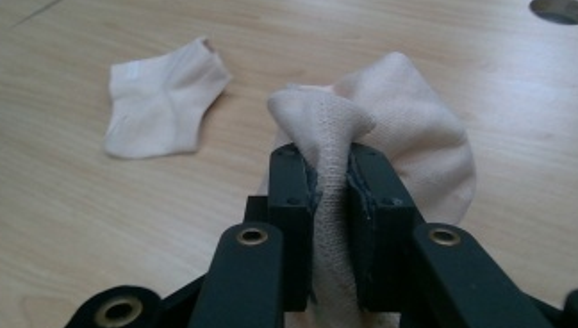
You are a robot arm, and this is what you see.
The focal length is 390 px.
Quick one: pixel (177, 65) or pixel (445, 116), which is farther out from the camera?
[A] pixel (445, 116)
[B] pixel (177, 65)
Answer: B
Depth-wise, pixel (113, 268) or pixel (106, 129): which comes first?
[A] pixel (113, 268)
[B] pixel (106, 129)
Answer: A
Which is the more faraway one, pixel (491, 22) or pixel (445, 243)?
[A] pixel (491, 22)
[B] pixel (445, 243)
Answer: A
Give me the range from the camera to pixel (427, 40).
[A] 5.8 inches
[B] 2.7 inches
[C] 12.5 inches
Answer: C
